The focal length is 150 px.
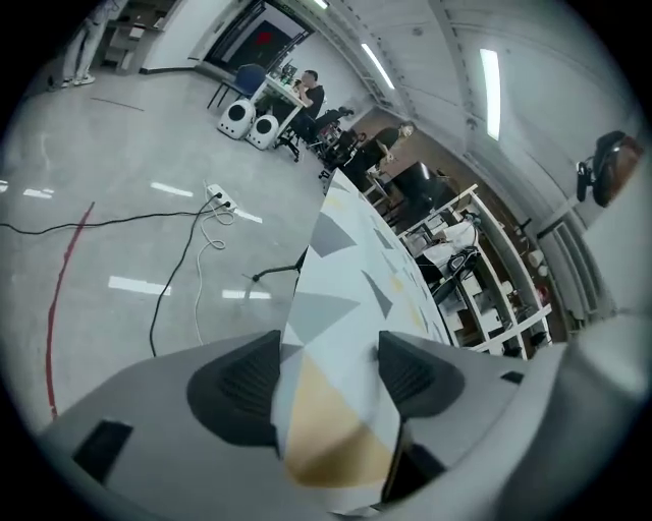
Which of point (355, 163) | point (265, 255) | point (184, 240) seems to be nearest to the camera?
point (184, 240)

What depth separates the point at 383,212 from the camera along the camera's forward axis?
10.305 feet

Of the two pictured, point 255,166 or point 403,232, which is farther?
point 403,232

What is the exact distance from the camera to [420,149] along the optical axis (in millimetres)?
2799

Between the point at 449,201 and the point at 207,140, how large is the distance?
310.9 cm

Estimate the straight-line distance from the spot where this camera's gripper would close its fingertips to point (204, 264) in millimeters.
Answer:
743

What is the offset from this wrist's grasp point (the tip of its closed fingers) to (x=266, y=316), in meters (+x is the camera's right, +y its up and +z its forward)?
(-0.310, -0.223, 0.586)

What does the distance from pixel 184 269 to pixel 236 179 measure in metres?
0.85

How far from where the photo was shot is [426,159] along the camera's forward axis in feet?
8.90

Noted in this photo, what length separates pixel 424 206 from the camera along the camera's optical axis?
151.1 centimetres

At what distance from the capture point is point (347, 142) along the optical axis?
123.08 inches

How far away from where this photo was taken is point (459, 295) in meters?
1.68

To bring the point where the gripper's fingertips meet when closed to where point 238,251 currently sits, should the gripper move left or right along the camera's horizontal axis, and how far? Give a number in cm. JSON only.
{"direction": "left", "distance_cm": 49.0}

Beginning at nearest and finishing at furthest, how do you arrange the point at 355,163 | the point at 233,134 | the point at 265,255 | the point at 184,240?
the point at 184,240, the point at 265,255, the point at 233,134, the point at 355,163

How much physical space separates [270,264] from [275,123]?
5.680 feet

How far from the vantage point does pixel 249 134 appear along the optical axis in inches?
54.15

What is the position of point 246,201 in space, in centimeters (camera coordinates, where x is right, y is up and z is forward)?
(-58.5, 41.6, 98.0)

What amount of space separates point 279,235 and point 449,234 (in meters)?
1.77

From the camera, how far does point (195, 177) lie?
0.72m

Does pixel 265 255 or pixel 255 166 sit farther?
pixel 255 166

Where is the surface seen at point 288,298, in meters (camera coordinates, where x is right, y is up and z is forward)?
(-0.229, -0.222, 0.860)

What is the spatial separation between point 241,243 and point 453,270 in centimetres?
191.5

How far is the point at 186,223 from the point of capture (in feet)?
1.94

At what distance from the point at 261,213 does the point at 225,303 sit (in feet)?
2.32

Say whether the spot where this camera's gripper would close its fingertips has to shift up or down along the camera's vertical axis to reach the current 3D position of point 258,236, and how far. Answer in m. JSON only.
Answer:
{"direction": "up", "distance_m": 0.204}

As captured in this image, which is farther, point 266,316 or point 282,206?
point 282,206

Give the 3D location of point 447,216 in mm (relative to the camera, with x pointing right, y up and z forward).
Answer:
(1826, 679, 1972)
